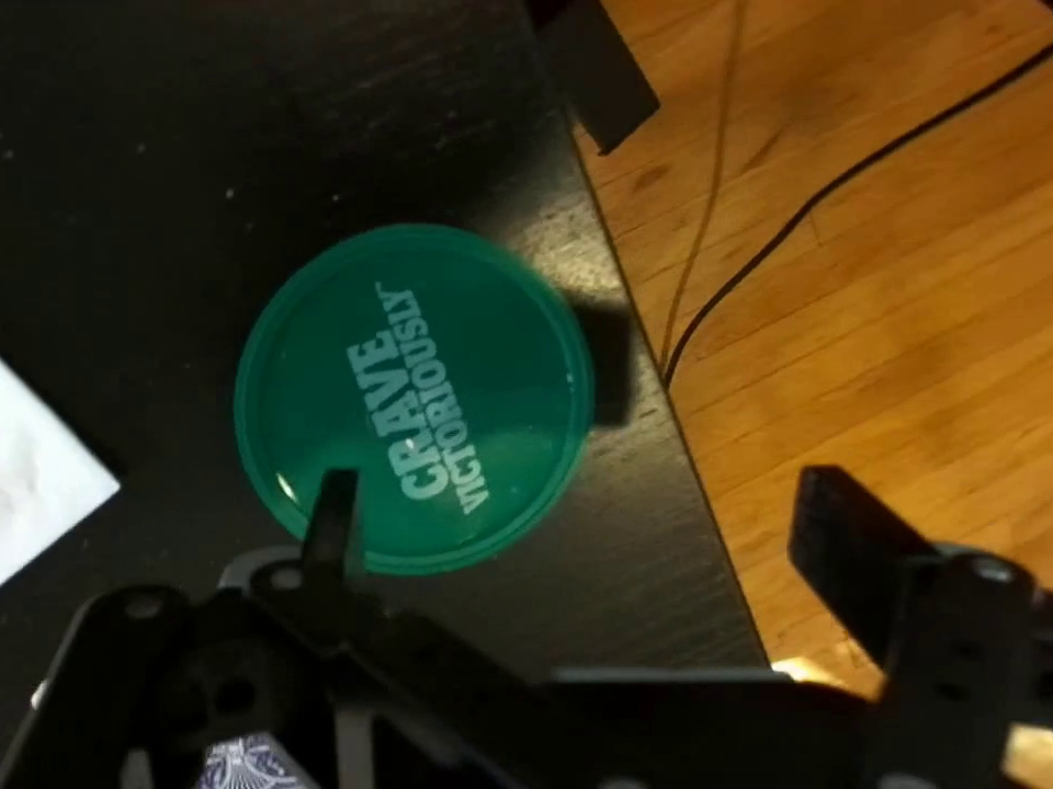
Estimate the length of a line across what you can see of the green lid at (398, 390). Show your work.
True size ≈ 8.8 cm
Edge pixels: (256, 321), (570, 475)
Size in the image = √((570 - 256)² + (475 - 321)²) = 350 px
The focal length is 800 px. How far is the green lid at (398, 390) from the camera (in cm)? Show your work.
Distance = focal length × true size / size in the image = 800 × 8.8 / 350 = 20.1 cm
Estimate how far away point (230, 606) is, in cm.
11.5
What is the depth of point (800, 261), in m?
0.981
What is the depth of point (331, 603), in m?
0.108
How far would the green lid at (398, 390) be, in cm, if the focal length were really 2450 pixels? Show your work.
Distance = focal length × true size / size in the image = 2450 × 8.8 / 350 = 61.6 cm
